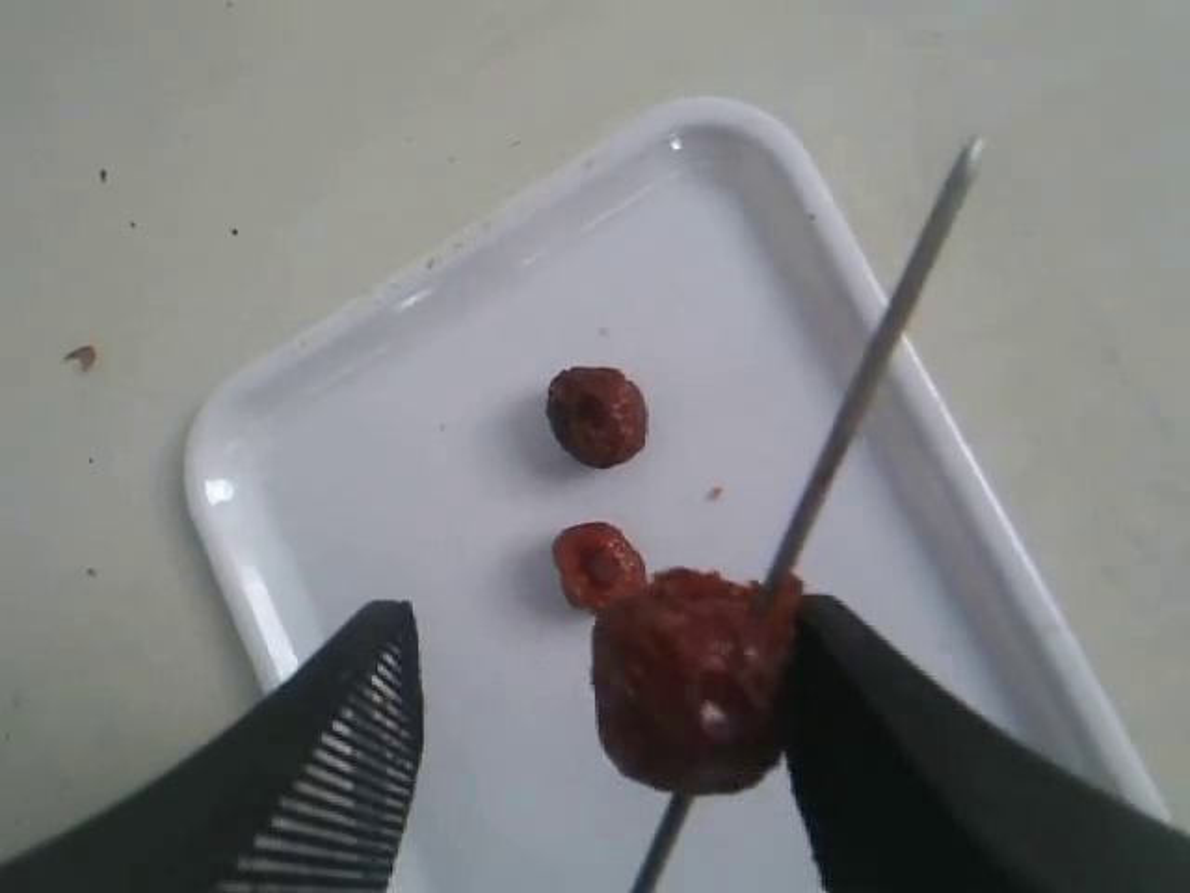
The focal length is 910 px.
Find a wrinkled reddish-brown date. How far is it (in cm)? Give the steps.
Position in the image: (688, 665)
Opposite edges: (684, 792), (700, 572)
Span in the image = √((700 - 684)² + (792 - 572)²) = 221 px
Actual span ≈ 2.5 cm
Depth = focal length · actual span / span in the image = 910 · 2.5 / 221 = 10.3 cm
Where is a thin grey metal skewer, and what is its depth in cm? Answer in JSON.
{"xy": [885, 335], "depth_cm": 21.3}
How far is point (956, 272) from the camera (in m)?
0.214
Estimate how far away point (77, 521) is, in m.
0.295
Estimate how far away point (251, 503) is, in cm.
27.1
